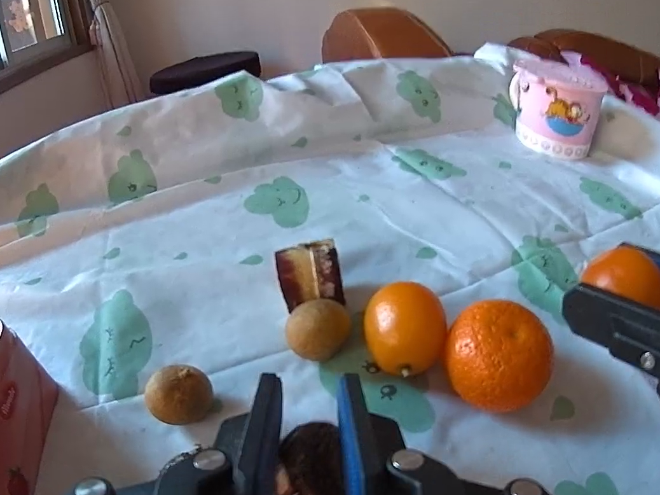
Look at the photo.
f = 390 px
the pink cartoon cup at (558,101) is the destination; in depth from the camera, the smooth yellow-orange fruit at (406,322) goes farther
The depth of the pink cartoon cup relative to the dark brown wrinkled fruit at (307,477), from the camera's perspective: farther.
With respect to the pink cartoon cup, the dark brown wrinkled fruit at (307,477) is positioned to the left in the frame.
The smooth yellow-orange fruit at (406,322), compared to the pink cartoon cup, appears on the left side in the image.
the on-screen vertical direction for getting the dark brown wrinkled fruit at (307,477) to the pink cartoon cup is up
